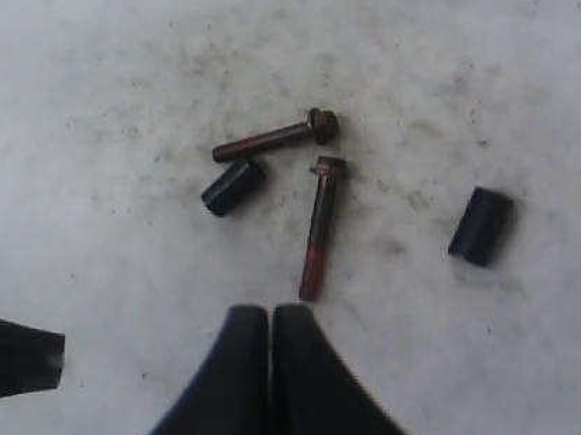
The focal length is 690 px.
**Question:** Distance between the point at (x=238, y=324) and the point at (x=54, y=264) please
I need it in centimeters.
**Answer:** 34.5

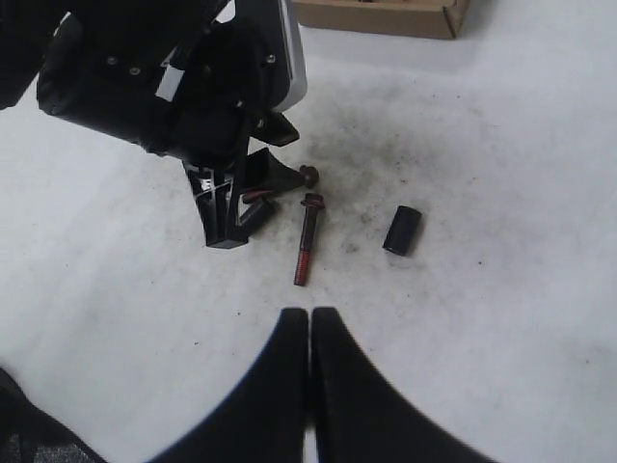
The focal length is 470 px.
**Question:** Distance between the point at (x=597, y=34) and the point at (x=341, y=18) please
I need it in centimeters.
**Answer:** 19.2

